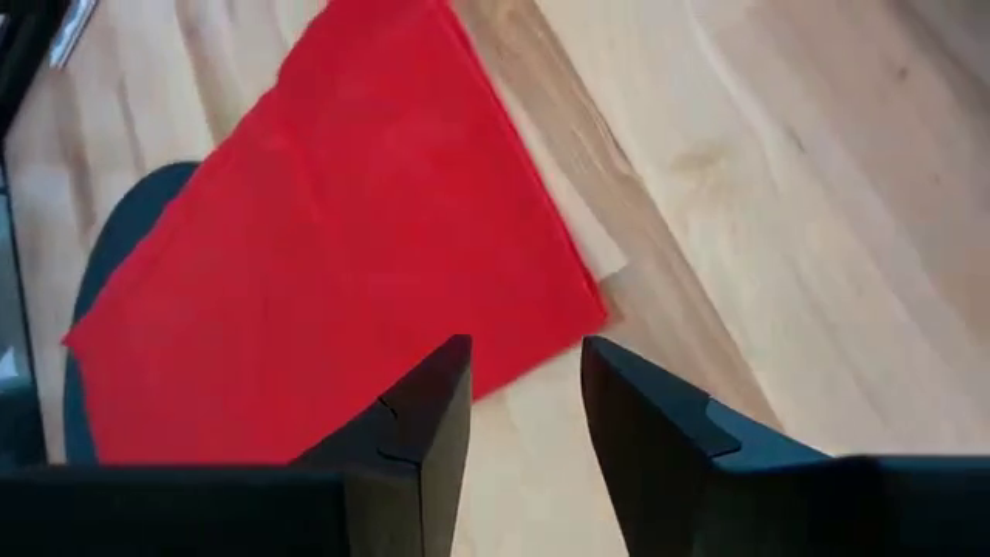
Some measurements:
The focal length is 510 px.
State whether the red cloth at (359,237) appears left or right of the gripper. left
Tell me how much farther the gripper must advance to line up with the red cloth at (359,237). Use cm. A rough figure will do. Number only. 16
